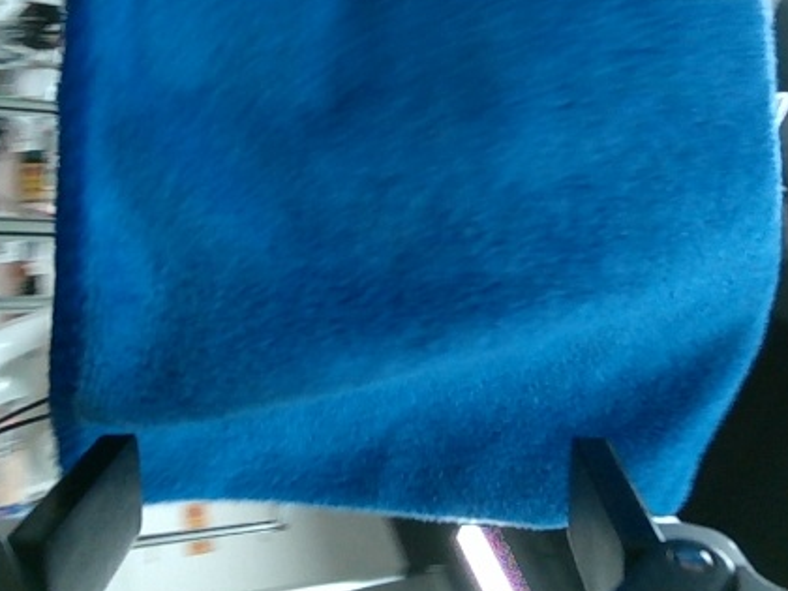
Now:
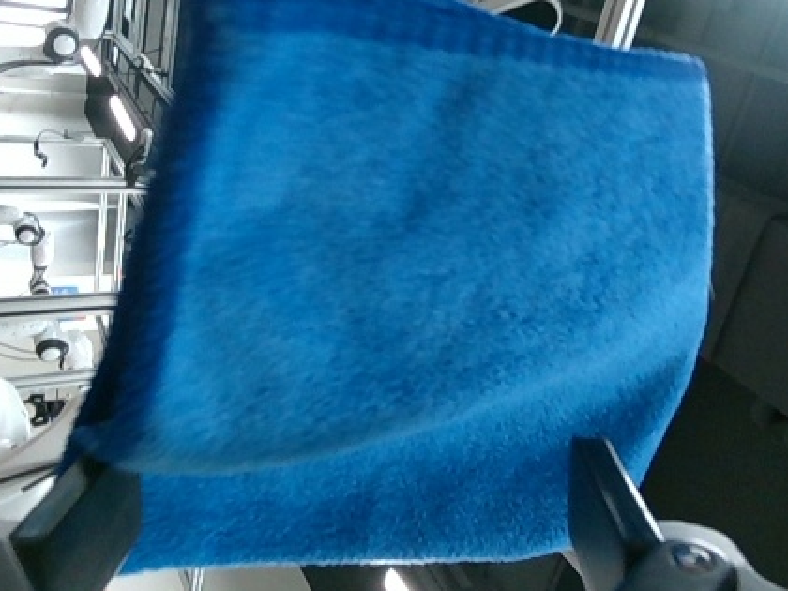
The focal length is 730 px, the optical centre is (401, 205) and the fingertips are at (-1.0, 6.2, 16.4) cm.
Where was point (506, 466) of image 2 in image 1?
[536, 432]
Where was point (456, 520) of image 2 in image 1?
[476, 483]
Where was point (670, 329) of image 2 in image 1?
[720, 284]
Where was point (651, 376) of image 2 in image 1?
[710, 341]
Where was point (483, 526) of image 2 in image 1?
[506, 491]
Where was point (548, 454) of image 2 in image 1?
[586, 422]
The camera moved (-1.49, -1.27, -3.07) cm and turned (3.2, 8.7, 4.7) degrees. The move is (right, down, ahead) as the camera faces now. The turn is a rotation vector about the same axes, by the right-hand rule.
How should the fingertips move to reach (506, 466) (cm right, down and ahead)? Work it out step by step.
In image 1: (536, 432)
Lens distortion: small
Without the rotation = (536, 432) rotated by (-3.2, -8.7, -4.7) degrees = (445, 466)
Parallax in x = 445 - 506 = -61 px
Pixels from centre = 445 - 401 = 44 px
Depth = (focal length · move right - pixels from centre · move ahead) / parallax = (730 · (-1.49) - 44 · (-3.07)) / (-61) = (-1087.7 - (-135.08)) / (-61) = -952.62 / (-61) = 15.6 cm
Right of the camera = (x - centre x) · depth / focal length = (506 - 401) · 15.6 / 730 = 2.2 cm
Down from the camera = (y - centre y) · depth / focal length = (466 - 205) · 15.6 / 730 = 5.6 cm
Offset = (right, down, depth) - fingertips = (2.2, 5.6, 15.6) - (-1.0, 6.2, 16.4) = (3.2, -0.6, -0.8) cm
Between the fingers? maybe
